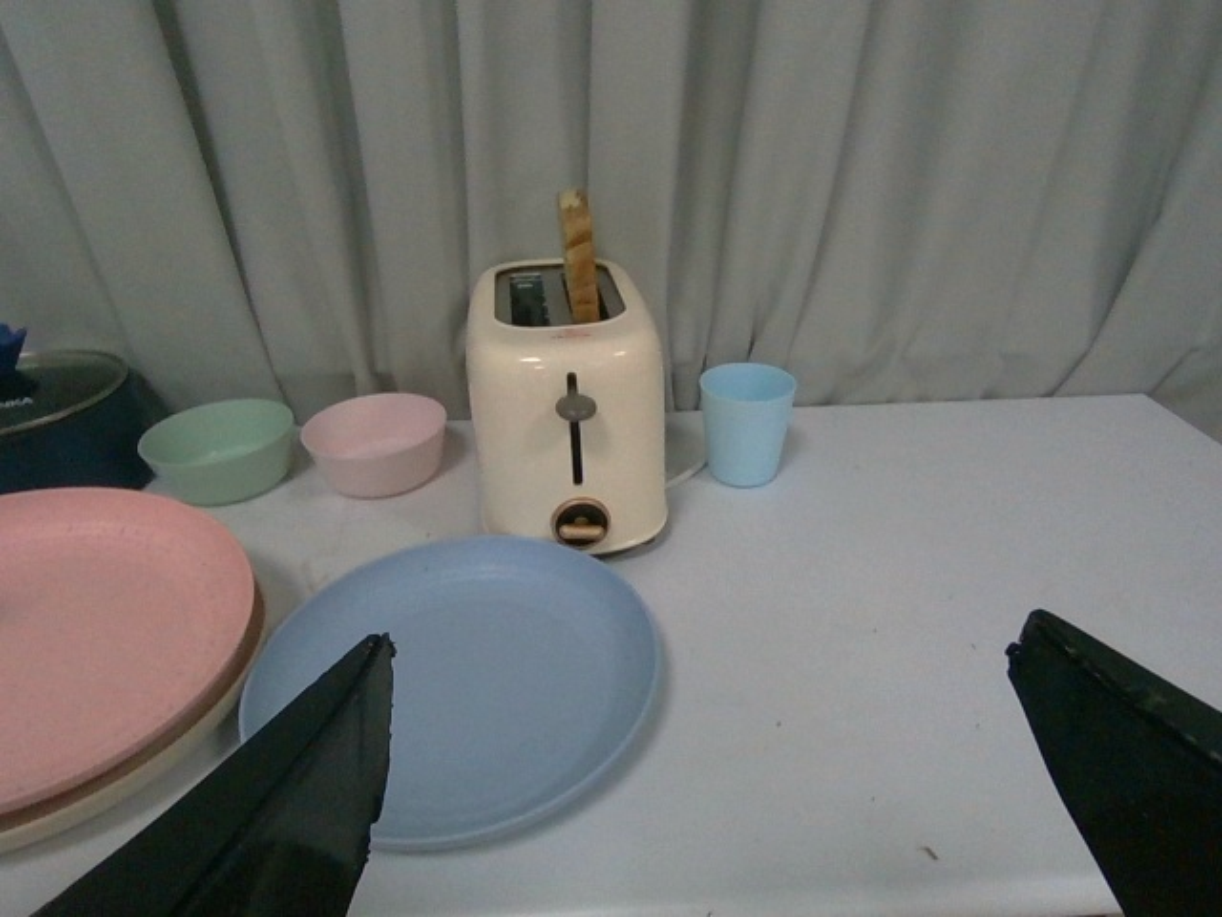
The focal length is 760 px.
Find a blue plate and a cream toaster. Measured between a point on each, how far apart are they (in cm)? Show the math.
Blue plate: at (527, 650), depth ≈ 46.8 cm
Cream toaster: at (566, 392), depth ≈ 47.1 cm
Gap in the image plane ≈ 16.1 cm
Depth gap = 47.1 − 46.8 = 0.3 cm
Total distance = √(gap in the image plane² + depth gap²) = √(16.1² + 0.3²) = 16.1 cm
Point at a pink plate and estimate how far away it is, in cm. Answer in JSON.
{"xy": [125, 583], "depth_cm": 51.5}
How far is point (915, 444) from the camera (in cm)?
69.5
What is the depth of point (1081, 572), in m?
0.53
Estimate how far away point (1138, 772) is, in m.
0.08
